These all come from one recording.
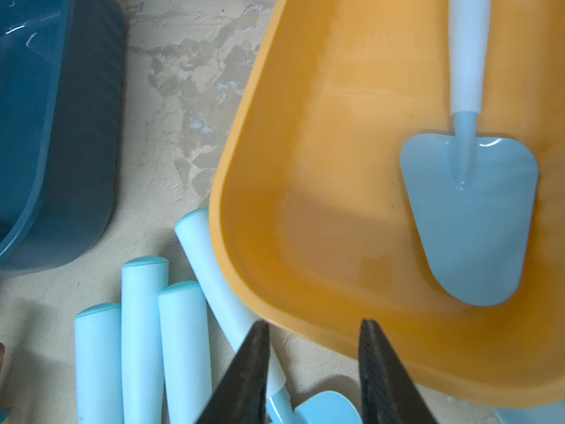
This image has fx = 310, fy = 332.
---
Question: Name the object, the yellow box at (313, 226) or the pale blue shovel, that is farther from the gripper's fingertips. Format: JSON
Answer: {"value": "pale blue shovel"}

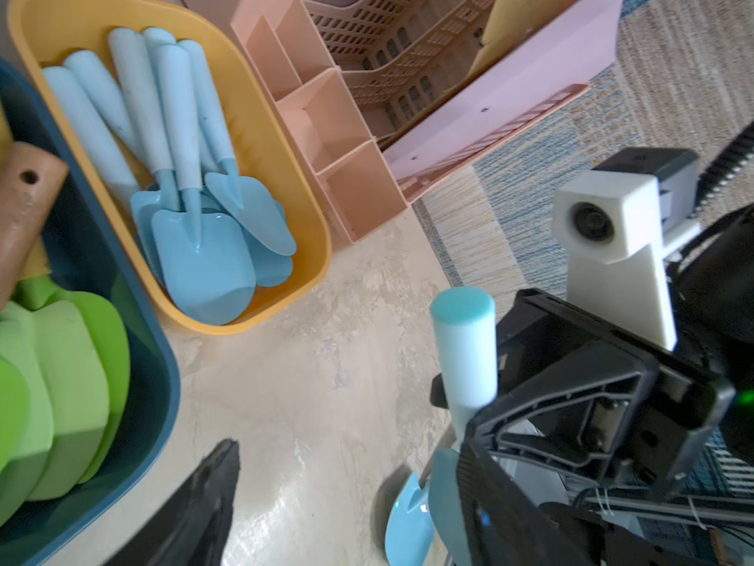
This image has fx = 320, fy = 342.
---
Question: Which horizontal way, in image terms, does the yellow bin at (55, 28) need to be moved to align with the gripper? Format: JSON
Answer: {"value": "right"}

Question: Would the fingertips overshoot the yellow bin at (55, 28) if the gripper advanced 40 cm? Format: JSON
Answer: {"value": true}

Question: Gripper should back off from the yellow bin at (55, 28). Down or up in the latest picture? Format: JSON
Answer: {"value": "down"}

